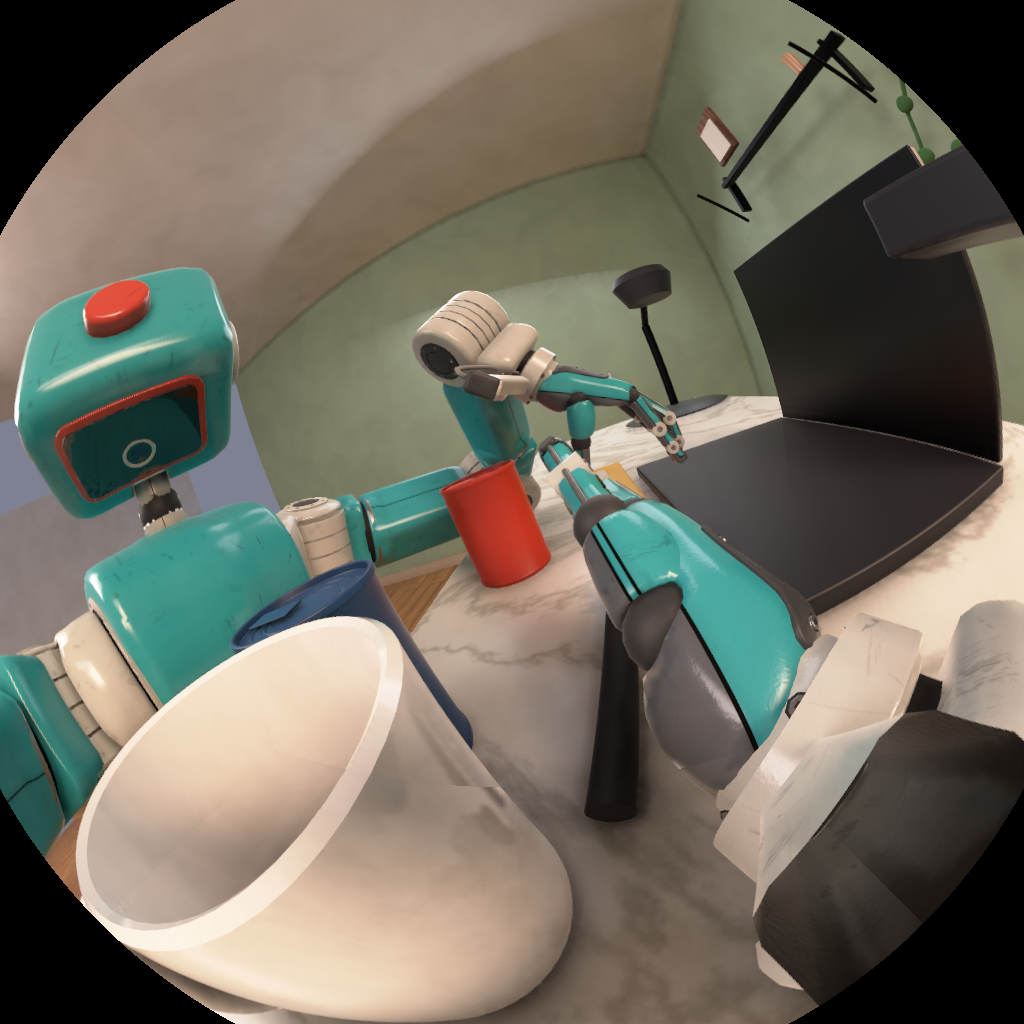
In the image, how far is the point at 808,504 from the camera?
0.165m

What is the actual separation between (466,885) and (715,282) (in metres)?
2.972

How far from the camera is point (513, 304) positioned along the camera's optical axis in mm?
2226

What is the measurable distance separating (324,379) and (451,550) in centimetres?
188.8

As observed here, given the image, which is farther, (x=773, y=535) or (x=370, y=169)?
(x=370, y=169)

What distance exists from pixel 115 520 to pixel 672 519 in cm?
535.4

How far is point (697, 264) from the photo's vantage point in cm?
188.1

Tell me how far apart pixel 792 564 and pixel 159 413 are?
337mm

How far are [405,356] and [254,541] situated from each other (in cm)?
266.2

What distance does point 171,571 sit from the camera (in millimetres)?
130

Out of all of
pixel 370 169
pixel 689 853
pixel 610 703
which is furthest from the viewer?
pixel 370 169

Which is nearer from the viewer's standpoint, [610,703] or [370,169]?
[610,703]

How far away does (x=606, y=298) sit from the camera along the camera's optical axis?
2.104 m

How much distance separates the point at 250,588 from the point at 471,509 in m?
0.170

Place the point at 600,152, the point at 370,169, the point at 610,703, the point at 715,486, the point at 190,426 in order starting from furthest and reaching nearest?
the point at 600,152 > the point at 370,169 > the point at 715,486 > the point at 190,426 > the point at 610,703

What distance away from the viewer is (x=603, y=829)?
0.243ft

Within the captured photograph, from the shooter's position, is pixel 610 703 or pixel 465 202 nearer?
pixel 610 703

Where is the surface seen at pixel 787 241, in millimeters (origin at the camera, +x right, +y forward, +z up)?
(272, 194, 267)

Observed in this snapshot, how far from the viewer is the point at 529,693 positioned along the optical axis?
0.152 metres

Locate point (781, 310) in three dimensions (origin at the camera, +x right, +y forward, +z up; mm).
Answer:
(306, 268, 229)

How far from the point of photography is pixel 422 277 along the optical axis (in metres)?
2.247

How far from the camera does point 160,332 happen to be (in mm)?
96

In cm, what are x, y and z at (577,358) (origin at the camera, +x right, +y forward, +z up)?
(46.0, 227.8, 107.9)
